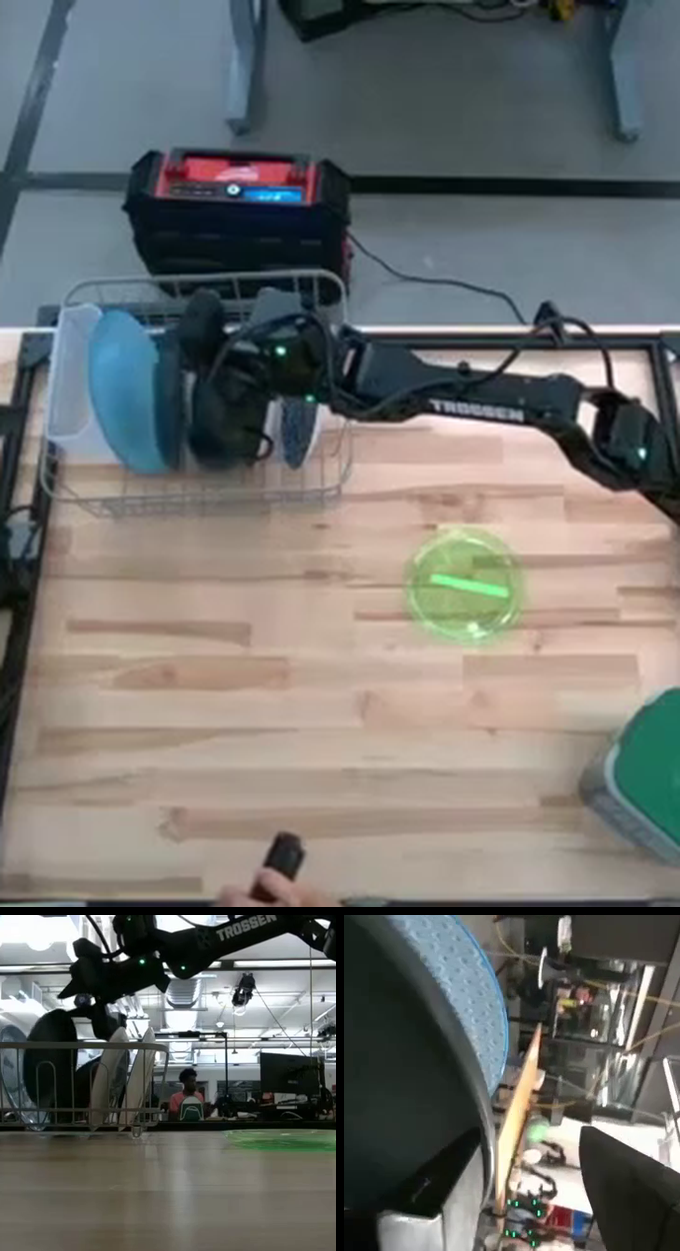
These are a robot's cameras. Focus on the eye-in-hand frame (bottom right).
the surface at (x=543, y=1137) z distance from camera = 3.3 meters
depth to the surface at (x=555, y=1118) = 3.8 meters
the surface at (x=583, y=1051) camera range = 4.3 meters
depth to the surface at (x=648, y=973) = 4.0 meters
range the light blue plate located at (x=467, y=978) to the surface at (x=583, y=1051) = 4.3 meters
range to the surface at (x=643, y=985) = 4.1 meters
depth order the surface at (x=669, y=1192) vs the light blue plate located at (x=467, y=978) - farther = the light blue plate located at (x=467, y=978)
